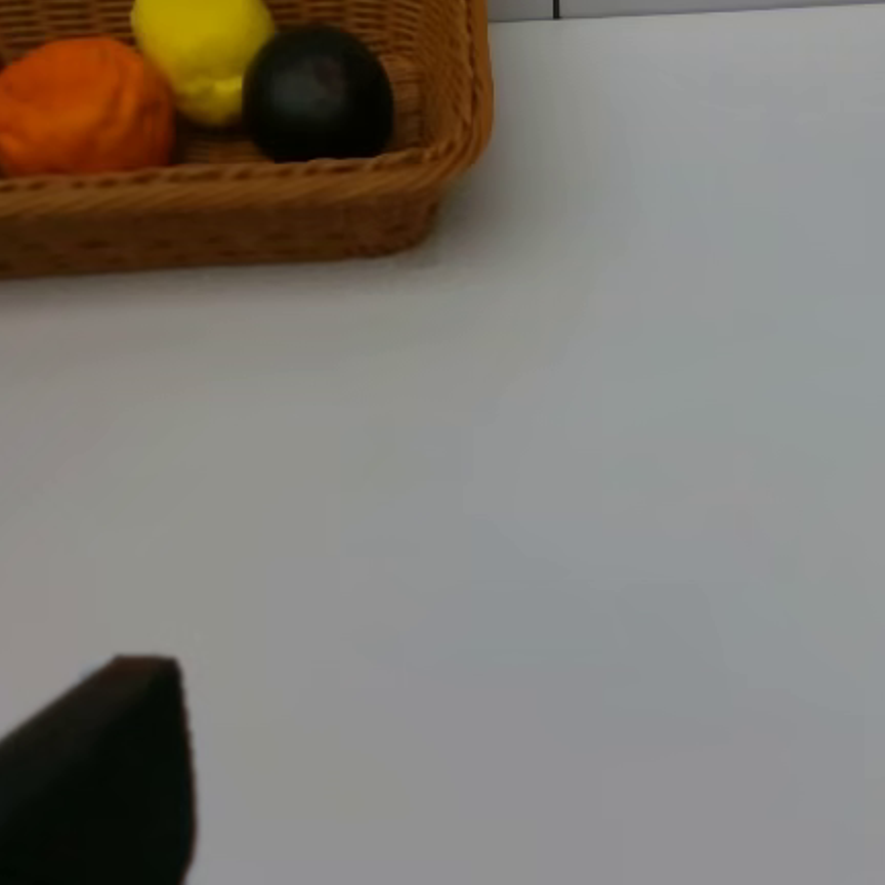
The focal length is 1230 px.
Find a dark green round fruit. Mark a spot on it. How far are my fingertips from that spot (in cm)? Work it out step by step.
Where the fingertips would meet: at (648, 718), depth ~ 12.0 cm
Dark green round fruit: at (318, 91), depth ~ 51.1 cm
Forward = object depth - fingertip depth = 51.1 - 12.0 = 39.1 cm
Right of the fingertips ~ -12.1 cm
Down from the fingertips ~ -15.9 cm
Total distance = sqrt(forward**2 + right**2 + down**2) = sqrt(39.1**2 + (-12.1)**2 + (-15.9)**2) = 43.9 cm
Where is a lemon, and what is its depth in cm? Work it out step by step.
Location: (203, 35)
Edge pixels: (157, 69), (263, 2)
Size in pixels = sqrt((263 - 157)**2 + (69 - 2)**2) = 125 px
Physical size ~ 5.5 cm
Depth = focal length * physical size / size in pixels = 1230 * 5.5 / 125 = 54.1 cm
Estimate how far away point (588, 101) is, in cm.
60.8
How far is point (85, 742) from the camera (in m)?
0.098
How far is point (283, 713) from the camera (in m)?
0.391
